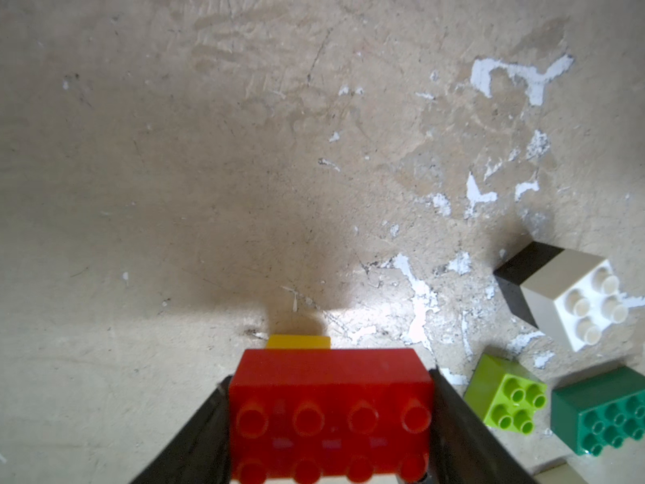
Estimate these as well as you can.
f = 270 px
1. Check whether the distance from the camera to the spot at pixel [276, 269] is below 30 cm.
yes
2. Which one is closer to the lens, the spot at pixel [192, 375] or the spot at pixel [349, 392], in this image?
the spot at pixel [349, 392]
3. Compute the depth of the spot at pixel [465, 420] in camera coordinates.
7 cm
